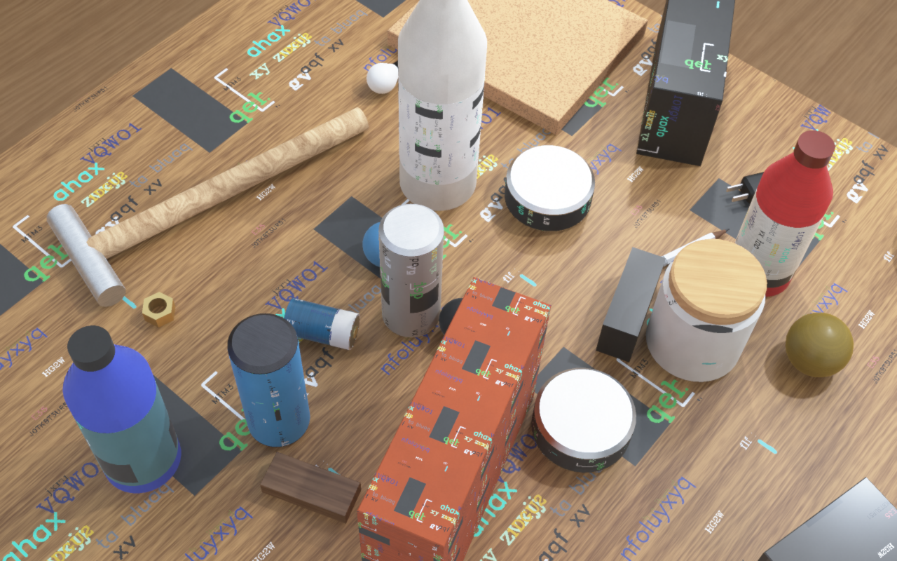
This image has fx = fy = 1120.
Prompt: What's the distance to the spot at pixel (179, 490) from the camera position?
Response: 91.9 centimeters.

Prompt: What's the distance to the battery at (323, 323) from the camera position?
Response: 97.6 centimeters.

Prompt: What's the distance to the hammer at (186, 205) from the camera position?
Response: 105.3 centimeters.

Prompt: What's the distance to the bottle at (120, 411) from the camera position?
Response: 81.0 centimeters.

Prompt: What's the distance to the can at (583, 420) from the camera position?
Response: 92.6 centimeters.

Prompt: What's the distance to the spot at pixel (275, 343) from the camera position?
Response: 84.4 centimeters.

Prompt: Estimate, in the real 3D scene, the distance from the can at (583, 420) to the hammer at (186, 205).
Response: 42.3 centimeters.

